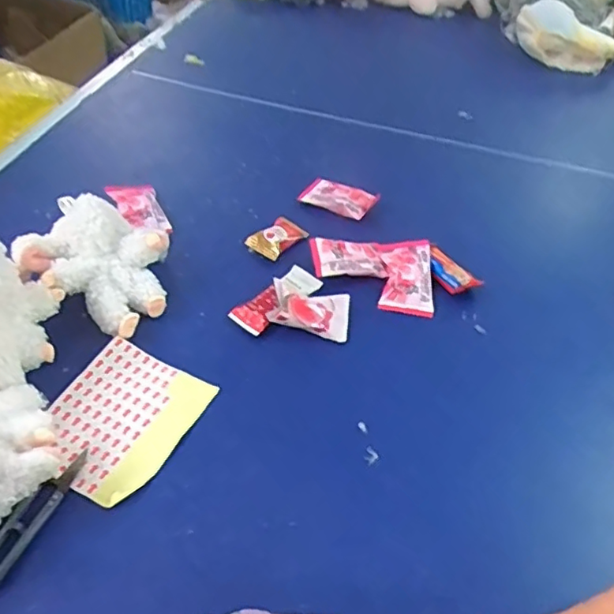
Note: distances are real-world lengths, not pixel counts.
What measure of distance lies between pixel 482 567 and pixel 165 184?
50.8 cm

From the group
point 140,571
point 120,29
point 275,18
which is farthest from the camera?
point 120,29

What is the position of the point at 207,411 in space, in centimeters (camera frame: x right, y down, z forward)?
(-7.8, 8.2, 45.7)

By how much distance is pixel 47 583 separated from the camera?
1.194 ft

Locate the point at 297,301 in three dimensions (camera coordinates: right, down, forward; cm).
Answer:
(-0.8, -0.5, 51.6)

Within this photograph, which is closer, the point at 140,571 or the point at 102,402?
the point at 140,571

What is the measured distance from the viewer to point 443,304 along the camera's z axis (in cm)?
55.7

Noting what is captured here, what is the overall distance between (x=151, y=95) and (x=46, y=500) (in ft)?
1.839

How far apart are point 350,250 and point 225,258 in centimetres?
12.8

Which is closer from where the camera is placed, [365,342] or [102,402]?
[102,402]

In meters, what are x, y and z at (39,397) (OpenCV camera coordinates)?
(-0.197, 0.066, 0.429)

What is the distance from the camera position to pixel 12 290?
1.413 ft

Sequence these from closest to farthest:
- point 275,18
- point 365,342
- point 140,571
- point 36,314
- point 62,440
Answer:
point 140,571, point 62,440, point 36,314, point 365,342, point 275,18

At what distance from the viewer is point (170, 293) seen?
54.3cm

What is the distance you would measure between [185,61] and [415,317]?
1.881 feet

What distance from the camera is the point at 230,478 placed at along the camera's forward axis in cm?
42.7

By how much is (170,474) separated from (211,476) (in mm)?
29

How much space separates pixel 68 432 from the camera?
43.3 cm

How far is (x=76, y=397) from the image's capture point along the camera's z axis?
451 millimetres

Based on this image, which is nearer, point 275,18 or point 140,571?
point 140,571

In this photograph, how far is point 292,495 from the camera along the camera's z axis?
424 mm

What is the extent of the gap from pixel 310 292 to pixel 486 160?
30.7cm

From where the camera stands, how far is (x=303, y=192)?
65.9cm
